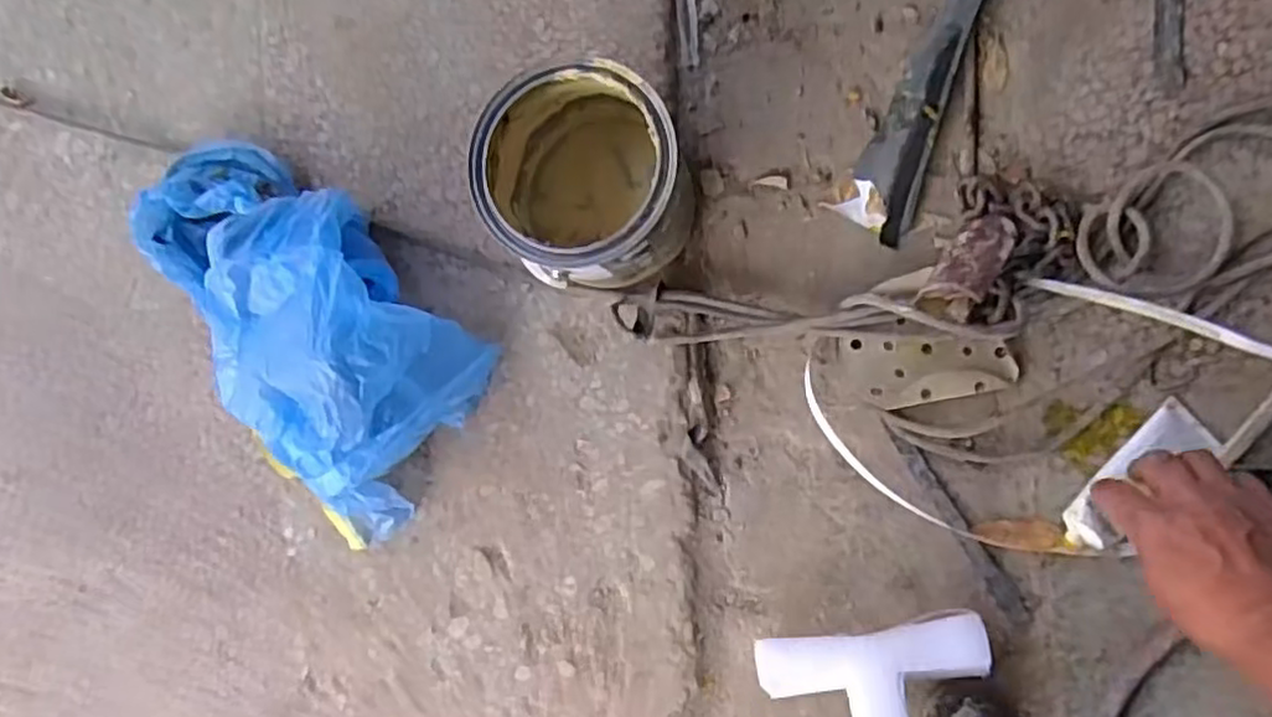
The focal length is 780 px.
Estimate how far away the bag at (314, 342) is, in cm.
66.7
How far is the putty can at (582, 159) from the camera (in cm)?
62.3
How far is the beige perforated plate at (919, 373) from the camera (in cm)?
64.7
